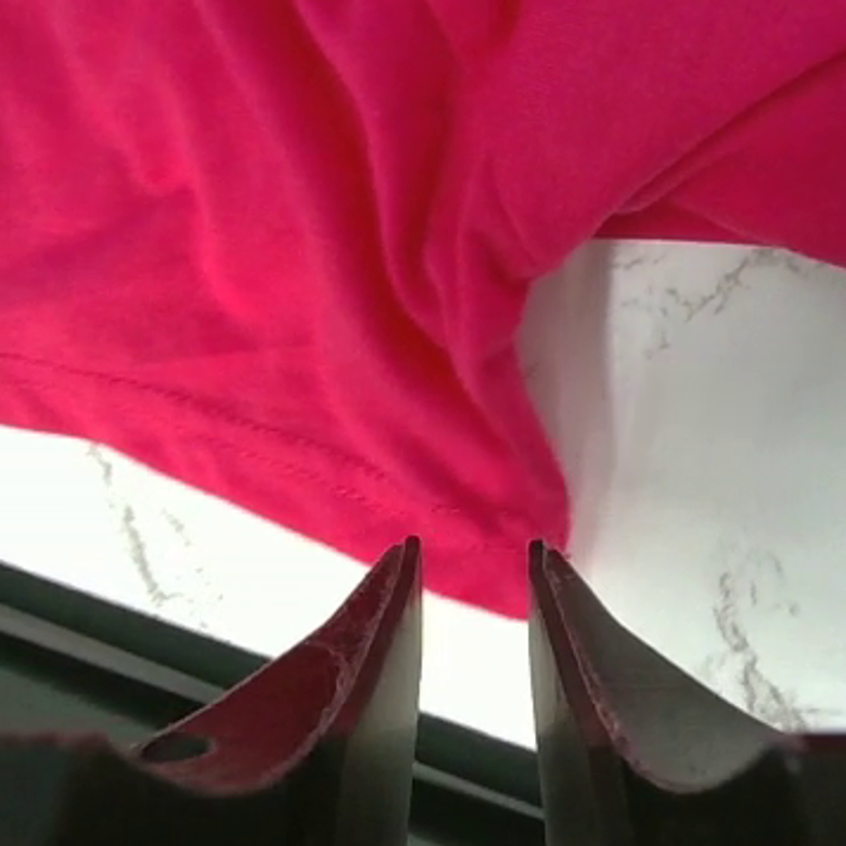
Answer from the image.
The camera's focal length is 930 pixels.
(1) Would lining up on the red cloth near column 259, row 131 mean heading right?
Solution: no
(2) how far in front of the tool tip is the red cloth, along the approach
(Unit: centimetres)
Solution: 6.2 cm
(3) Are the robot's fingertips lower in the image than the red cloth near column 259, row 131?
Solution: yes
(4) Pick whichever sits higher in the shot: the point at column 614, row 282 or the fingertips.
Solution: the point at column 614, row 282
